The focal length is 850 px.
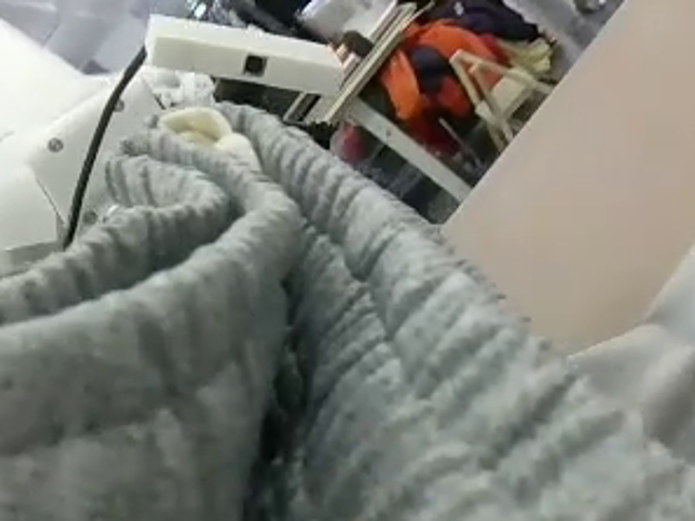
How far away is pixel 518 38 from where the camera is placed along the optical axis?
3530mm

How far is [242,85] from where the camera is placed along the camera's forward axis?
1.095 feet

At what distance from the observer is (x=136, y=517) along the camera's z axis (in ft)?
0.24

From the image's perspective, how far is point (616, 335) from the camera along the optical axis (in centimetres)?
40.2

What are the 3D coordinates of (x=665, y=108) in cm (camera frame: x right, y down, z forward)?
(20.2, -10.0, 51.1)

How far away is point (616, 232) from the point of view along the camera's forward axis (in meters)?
0.47

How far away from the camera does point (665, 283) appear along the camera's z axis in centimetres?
38.2

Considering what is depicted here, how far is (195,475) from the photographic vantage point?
0.08 meters

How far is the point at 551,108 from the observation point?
69.9cm

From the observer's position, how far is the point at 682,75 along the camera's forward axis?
52.1 cm

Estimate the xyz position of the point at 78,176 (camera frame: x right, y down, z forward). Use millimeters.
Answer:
(-114, -38, 351)

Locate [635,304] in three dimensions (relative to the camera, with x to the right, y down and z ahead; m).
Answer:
(0.142, 0.018, 0.404)
